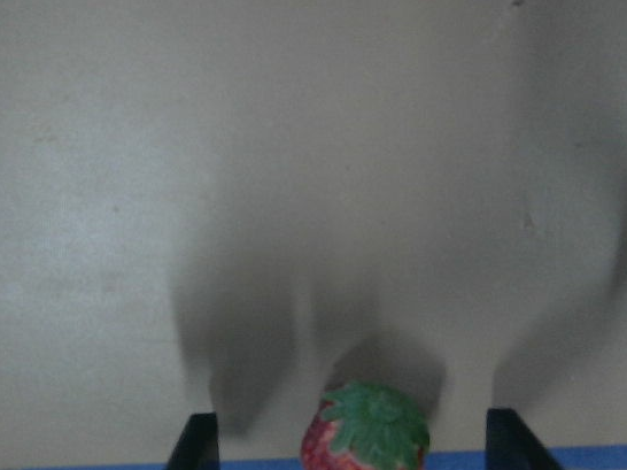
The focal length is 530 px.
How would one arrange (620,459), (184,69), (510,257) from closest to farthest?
(184,69), (510,257), (620,459)

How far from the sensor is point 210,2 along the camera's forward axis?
4.75 inches

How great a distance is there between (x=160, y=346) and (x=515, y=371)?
0.336ft

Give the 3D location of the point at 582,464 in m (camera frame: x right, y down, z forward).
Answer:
(0.086, 0.073, 0.169)

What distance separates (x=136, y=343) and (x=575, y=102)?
0.130 metres

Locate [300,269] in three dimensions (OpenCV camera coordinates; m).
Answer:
(-0.004, 0.009, 0.142)

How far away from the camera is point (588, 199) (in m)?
0.141

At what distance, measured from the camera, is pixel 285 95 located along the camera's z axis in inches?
5.04

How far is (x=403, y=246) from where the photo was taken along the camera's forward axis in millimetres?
142

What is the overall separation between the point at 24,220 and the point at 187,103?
1.99 inches

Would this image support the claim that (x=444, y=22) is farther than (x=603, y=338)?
No

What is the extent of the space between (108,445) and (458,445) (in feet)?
0.344

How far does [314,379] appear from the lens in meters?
0.153

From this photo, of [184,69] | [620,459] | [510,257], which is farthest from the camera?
[620,459]

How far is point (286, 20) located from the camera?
123mm

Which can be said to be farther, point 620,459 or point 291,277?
point 620,459

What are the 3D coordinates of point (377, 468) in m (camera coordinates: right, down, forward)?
(0.016, 0.058, 0.132)

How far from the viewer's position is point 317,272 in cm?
14.3

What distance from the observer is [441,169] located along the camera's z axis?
136 millimetres

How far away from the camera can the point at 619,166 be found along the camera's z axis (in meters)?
0.138

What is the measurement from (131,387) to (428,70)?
0.116 meters

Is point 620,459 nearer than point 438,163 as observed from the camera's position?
No

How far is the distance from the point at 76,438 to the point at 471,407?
116 millimetres
